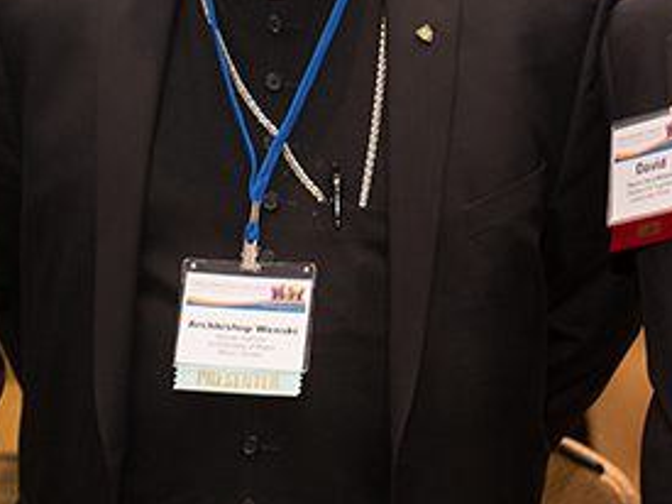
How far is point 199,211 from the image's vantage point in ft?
7.14

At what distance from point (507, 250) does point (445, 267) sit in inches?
3.6

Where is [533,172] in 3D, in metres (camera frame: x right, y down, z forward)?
(0.26, -0.11, 2.15)

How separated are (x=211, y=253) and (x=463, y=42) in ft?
1.45

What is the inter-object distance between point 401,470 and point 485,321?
0.22 meters

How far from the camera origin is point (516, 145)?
2142 millimetres

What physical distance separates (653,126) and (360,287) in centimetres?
44

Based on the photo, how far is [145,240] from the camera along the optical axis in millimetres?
2178

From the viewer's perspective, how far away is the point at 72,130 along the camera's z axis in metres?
2.18

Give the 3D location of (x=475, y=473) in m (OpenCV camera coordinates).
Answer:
(0.18, 0.29, 2.12)

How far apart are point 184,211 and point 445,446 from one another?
47 centimetres

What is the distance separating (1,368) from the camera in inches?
88.9

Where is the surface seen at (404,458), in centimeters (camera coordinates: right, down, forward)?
(9, 26, 206)

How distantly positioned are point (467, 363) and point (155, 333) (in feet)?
1.36

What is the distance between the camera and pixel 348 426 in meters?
2.13

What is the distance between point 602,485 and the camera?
8.71 feet

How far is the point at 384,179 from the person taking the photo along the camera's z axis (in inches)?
85.0

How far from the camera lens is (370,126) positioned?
2.19m
